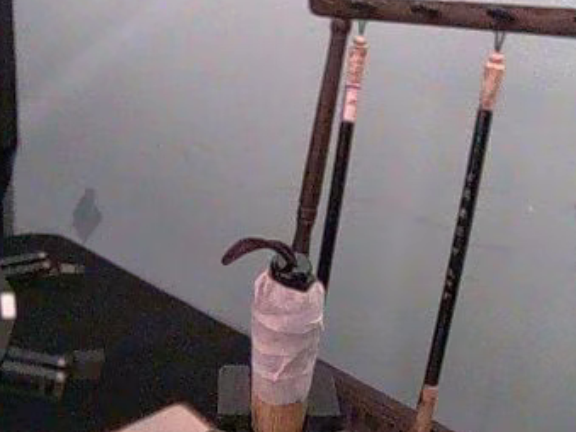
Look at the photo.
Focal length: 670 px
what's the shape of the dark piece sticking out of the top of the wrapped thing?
it's a curved hook that bends over to the left.
Can you tell how far the point at 378,227 is from the camera? Use a full sentence.
Looking through the camera, the point at 378,227 is about 59.6 cm away.
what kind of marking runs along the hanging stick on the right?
there's a column of small, light marks that look like writing.
Range to the point at 28,220? Use a full sentence.
The z-distance from the camera to the point at 28,220 is 99.9 cm.
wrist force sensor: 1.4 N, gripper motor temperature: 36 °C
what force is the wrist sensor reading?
the wrist force sensor reads 1.4 N.
Farther one, the brush at 284,341 or the point at 158,228? Use a full sentence.
Out of the brush at 284,341 and the point at 158,228, the one further from the camera is the point at 158,228.
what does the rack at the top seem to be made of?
it looks like dark brown wood.
Taking 30 cm as the threshold, is the point at 575,305 beyond it from the camera? (yes/no)
Yes
